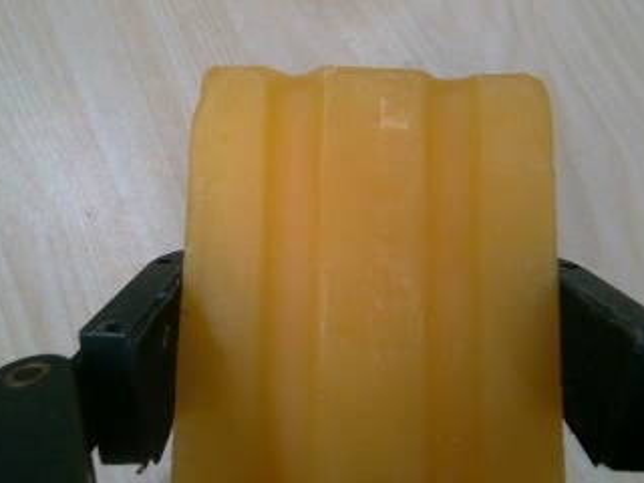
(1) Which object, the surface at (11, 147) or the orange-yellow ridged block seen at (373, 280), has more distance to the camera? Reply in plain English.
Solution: The surface at (11, 147).
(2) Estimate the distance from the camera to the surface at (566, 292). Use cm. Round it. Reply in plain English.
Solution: The surface at (566, 292) sits about 8 centimetres away.
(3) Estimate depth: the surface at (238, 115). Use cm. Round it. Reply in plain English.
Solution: Close to 8 centimetres.
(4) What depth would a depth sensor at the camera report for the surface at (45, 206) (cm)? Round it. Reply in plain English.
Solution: The surface at (45, 206) sits about 14 centimetres away.
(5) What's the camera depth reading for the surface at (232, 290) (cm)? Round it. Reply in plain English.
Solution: 8 centimetres, roughly.
